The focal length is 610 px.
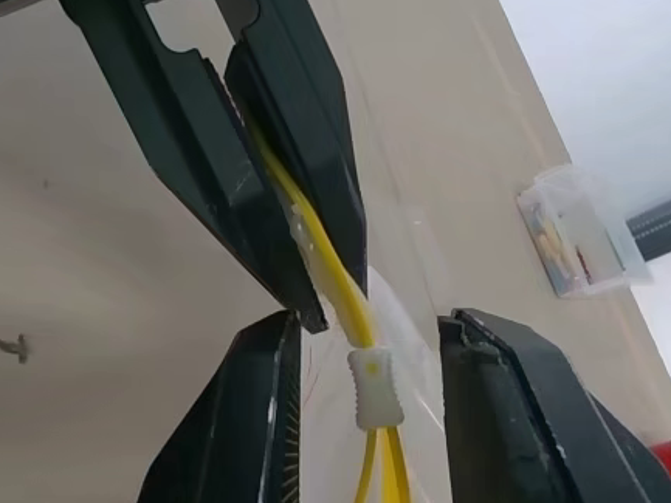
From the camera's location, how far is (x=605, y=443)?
6.3cm

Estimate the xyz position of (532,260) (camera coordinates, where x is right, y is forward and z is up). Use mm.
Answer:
(141, 446, -7)

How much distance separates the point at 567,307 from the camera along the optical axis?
0.461 metres

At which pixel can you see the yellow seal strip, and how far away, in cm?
(327, 274), 10.3 cm

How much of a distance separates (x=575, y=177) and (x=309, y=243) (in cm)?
41.6

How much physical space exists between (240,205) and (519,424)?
57 millimetres

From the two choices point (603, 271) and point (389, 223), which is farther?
point (603, 271)

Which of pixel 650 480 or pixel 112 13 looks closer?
pixel 650 480

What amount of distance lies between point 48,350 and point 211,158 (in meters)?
0.086

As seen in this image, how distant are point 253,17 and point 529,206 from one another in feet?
1.294

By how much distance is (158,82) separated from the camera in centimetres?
10.2

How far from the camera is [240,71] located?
10.9cm

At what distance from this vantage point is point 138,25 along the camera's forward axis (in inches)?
4.02

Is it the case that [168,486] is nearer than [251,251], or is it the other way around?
[168,486]

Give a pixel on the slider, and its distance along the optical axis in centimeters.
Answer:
(369, 386), 9.3 centimeters

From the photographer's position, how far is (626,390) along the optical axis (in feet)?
1.574

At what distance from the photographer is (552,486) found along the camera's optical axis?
0.060 m

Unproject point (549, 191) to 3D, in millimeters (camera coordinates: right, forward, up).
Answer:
(160, 467, 45)

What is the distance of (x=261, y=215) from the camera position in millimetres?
104
